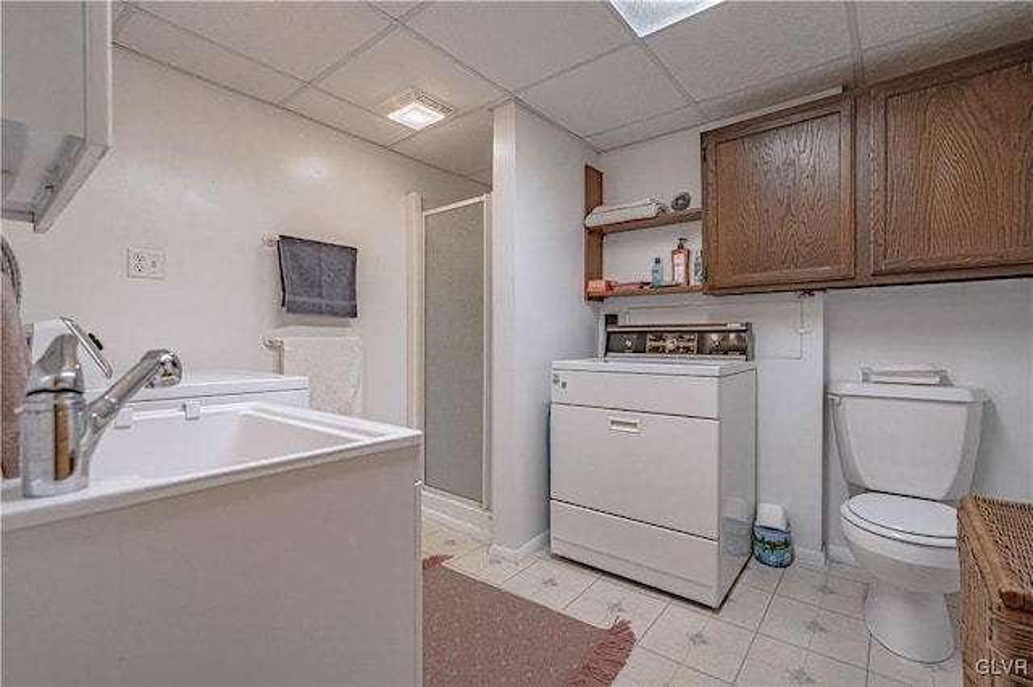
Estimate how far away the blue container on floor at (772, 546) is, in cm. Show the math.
Edges: (772, 528), (772, 567)
Physical size ≈ 17.5 cm
Size in pixels = 567 − 528 = 39 px
Focal length ≈ 470 px
Distance from the camera = focal length × physical size ÷ size in pixels = 470 × 17.5 ÷ 39 = 210.9 cm
